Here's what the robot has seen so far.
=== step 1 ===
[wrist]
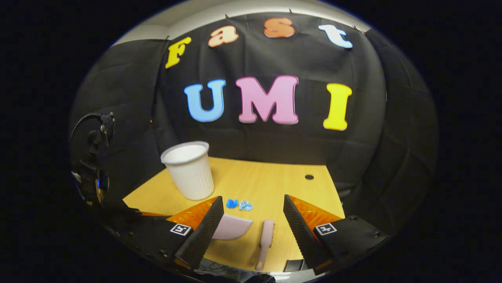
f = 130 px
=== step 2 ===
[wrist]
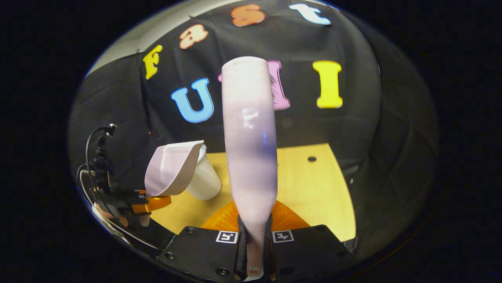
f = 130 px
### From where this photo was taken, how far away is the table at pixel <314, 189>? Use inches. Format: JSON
{"value_in": 18.3}

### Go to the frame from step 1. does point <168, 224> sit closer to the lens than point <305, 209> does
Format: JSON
{"value": true}

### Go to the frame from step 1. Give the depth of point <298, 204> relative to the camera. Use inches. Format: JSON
{"value_in": 4.3}

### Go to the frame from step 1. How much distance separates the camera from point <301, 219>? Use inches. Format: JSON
{"value_in": 3.2}

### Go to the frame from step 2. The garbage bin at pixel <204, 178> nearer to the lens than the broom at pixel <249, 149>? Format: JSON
{"value": false}

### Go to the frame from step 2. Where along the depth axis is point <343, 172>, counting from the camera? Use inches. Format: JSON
{"value_in": 31.1}

